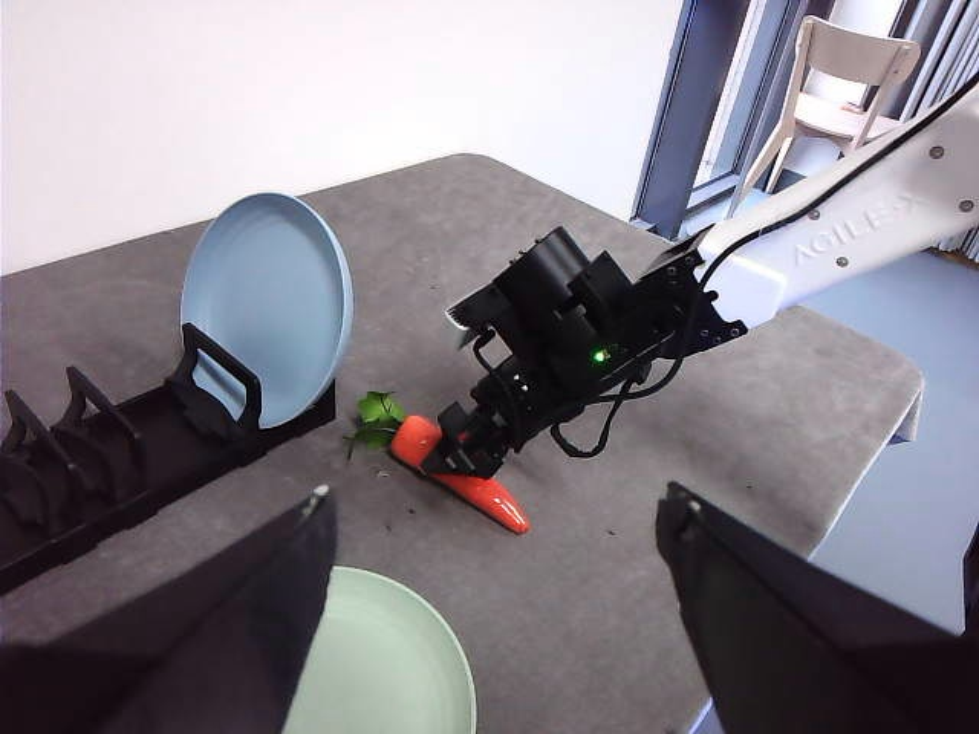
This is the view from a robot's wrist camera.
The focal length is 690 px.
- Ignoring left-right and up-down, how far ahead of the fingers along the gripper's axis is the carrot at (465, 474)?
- Around 15.1 in.
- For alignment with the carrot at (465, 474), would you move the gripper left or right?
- Left.
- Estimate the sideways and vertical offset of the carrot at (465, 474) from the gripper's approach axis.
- Left by 1.1 in and down by 8.2 in.
